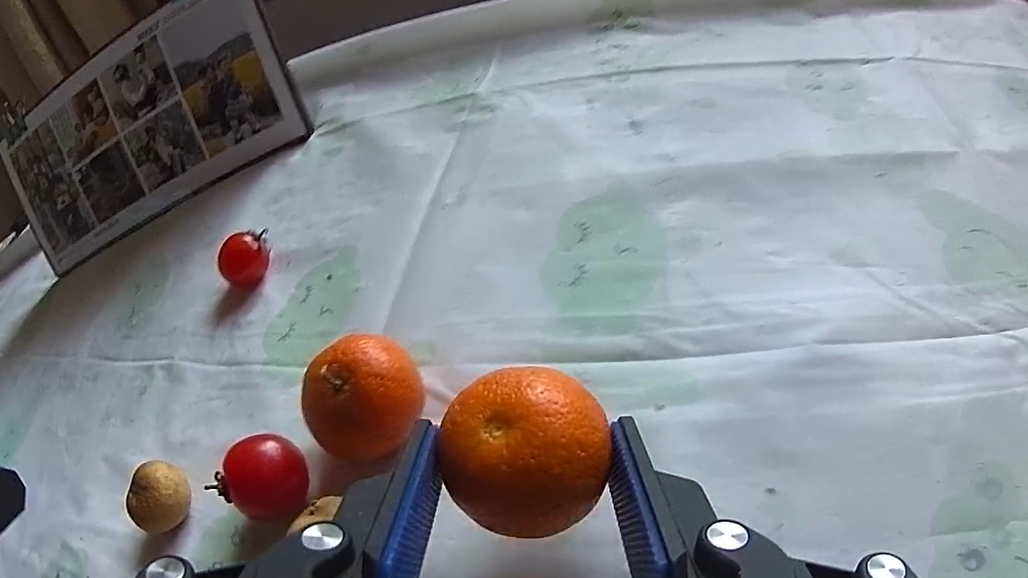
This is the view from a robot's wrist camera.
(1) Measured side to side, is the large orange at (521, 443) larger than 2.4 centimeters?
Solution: yes
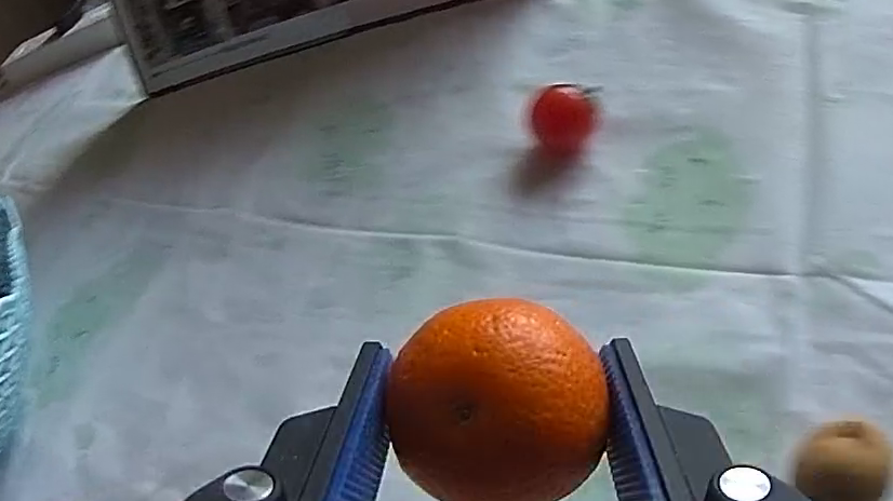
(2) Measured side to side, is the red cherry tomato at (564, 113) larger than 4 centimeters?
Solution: no
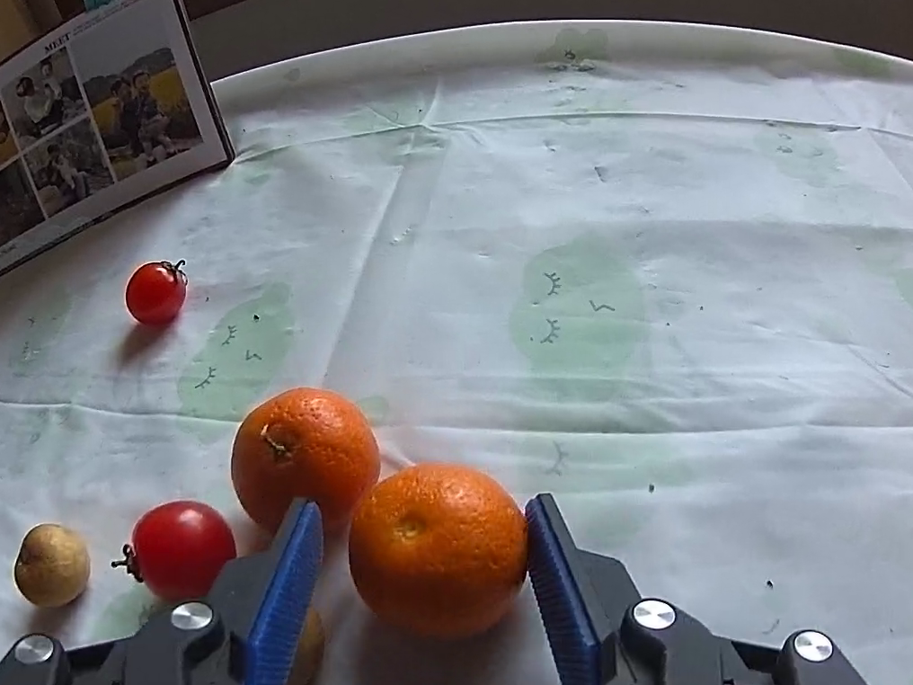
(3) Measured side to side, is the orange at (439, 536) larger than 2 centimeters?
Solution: yes
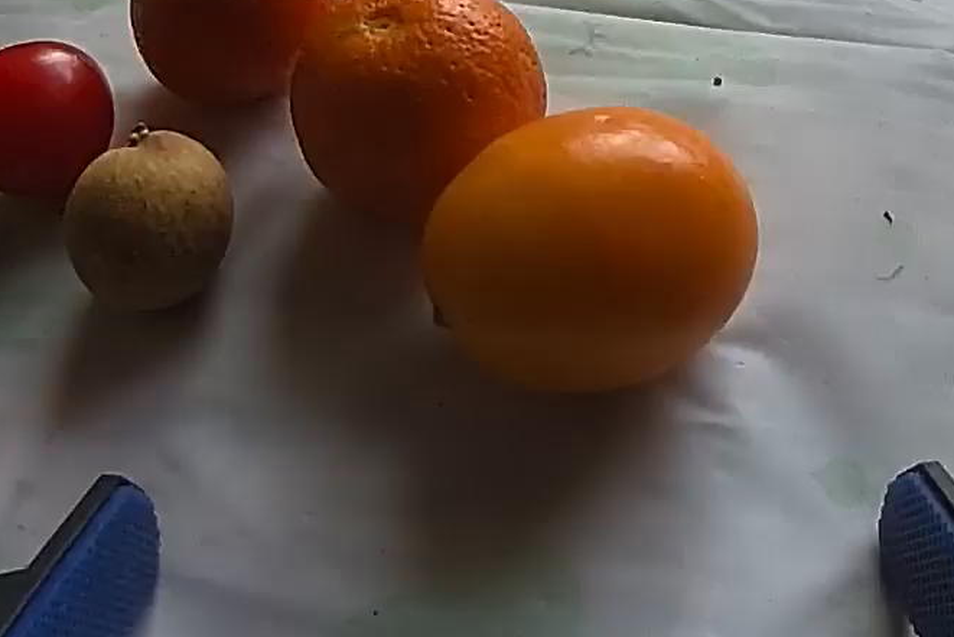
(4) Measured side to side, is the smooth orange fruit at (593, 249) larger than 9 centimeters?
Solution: no
